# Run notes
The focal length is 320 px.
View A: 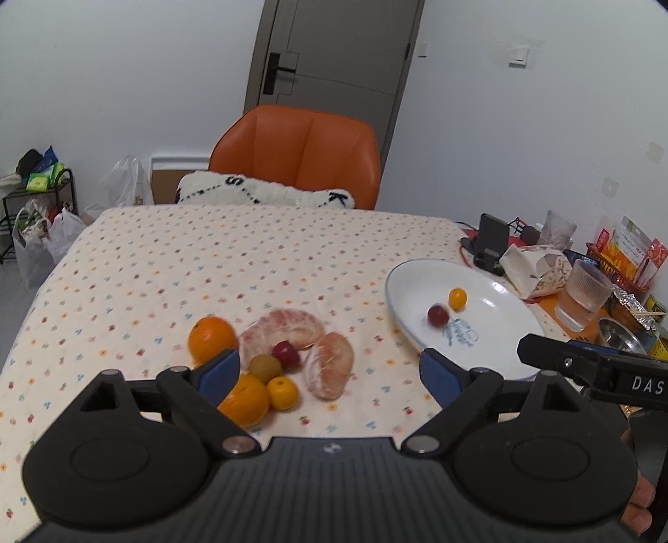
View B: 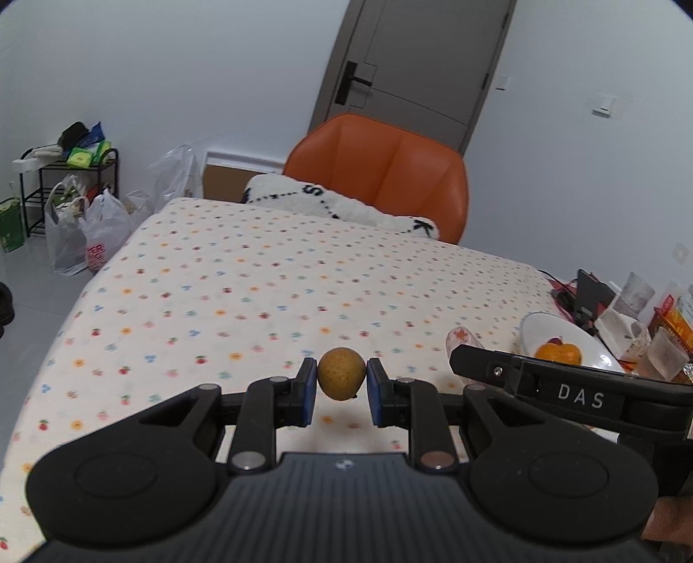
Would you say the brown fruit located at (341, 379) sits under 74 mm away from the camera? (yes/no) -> no
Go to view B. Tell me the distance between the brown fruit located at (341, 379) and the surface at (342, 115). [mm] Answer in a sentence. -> The straight-line distance between the brown fruit located at (341, 379) and the surface at (342, 115) is 843 mm.
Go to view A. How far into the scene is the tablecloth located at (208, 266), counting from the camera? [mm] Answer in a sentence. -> The photo places the tablecloth located at (208, 266) at a depth of 363 mm.
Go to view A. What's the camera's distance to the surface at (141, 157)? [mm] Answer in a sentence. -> The distance between the lens and the surface at (141, 157) is 1414 mm.
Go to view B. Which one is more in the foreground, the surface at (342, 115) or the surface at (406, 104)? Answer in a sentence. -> Of the surface at (406, 104) and the surface at (342, 115), the one nearer the lens is the surface at (342, 115).
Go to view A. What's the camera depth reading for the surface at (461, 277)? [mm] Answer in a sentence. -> The estimated depth of the surface at (461, 277) from the camera is 403 mm.
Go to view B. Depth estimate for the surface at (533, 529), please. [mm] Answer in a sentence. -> The camera sees the surface at (533, 529) at a depth of 35 mm.
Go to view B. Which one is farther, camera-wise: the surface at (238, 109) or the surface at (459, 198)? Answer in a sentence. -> Of the surface at (238, 109) and the surface at (459, 198), the camera is farther from the surface at (238, 109).
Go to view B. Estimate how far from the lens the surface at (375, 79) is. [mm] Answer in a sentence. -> The estimated depth of the surface at (375, 79) from the camera is 1391 mm.
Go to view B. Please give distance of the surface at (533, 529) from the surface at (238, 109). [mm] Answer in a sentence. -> The segment joining the surface at (533, 529) and the surface at (238, 109) has a length of 1724 mm.
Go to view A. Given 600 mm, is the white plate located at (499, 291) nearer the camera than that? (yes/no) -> yes
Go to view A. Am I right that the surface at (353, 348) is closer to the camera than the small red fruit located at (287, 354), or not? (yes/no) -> no
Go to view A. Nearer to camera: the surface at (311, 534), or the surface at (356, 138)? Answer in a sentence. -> In the comparison between the surface at (311, 534) and the surface at (356, 138), the closer to the camera is the surface at (311, 534).
